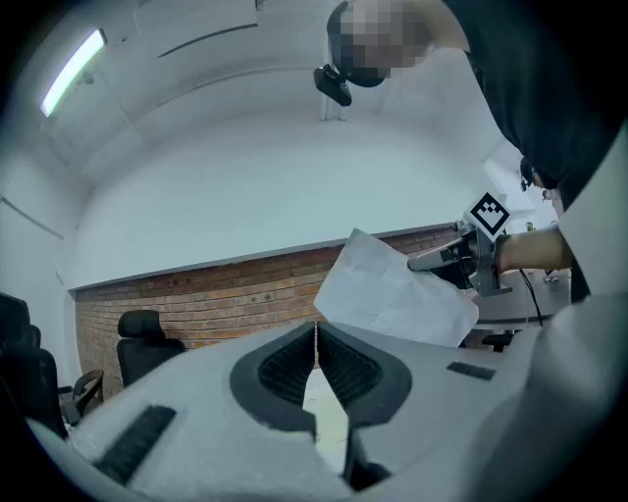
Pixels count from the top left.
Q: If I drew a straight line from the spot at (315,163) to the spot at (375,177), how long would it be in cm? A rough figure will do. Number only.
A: 46
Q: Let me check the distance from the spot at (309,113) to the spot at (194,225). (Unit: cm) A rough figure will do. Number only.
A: 166
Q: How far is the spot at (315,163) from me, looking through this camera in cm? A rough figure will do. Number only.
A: 101
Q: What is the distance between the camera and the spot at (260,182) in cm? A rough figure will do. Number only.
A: 92
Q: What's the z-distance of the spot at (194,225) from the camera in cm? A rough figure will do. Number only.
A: 79
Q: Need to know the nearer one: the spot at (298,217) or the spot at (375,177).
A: spot at (298,217)
